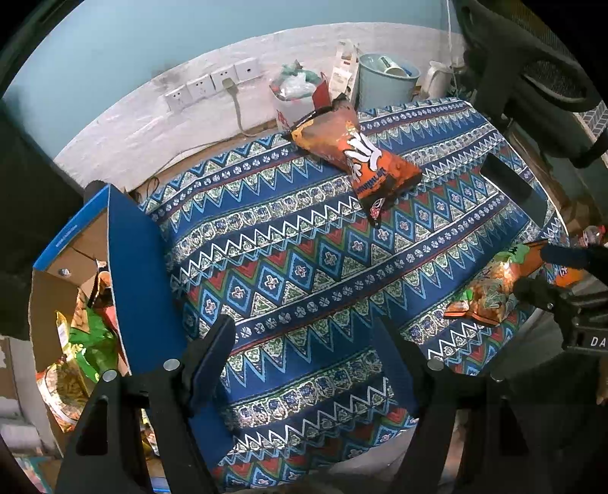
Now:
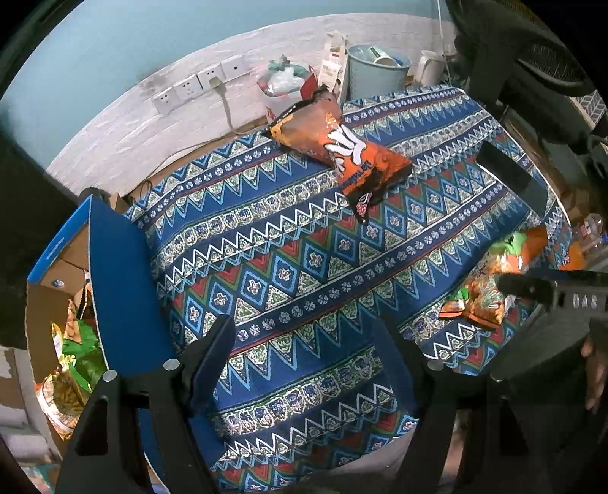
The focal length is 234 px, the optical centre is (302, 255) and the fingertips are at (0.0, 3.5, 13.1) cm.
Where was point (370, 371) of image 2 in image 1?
[380, 365]
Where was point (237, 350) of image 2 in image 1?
[253, 342]
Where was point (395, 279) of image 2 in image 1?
[404, 279]
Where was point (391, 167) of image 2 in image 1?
[403, 174]
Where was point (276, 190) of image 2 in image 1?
[293, 191]
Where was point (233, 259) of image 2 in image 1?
[251, 254]
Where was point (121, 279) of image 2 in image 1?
[137, 269]
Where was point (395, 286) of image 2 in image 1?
[404, 286]
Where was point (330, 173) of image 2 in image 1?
[345, 178]
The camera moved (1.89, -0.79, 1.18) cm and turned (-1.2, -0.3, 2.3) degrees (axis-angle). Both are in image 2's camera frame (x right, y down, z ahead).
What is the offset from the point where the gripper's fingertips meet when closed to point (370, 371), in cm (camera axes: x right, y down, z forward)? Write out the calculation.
In image 1: (380, 365)
Lens distortion: too large to triangulate
Depth by eye ~ 19.5 cm
Right of the camera ~ 6.4 cm
Down from the camera ~ 11.0 cm
Offset = (right, down, depth) - fingertips = (6.4, 11.0, 19.5) - (0.0, 3.5, 13.1) = (6.4, 7.5, 6.4) cm
Between the fingers? no
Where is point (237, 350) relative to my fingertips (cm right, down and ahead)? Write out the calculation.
In image 1: (253, 342)
Lens distortion: too large to triangulate
Depth by eye ~ 20.1 cm
Right of the camera ~ -6.1 cm
Down from the camera ~ 8.9 cm
Offset = (right, down, depth) - fingertips = (-6.1, 8.9, 20.1) - (0.0, 3.5, 13.1) = (-6.1, 5.4, 7.0) cm
Between the fingers? no
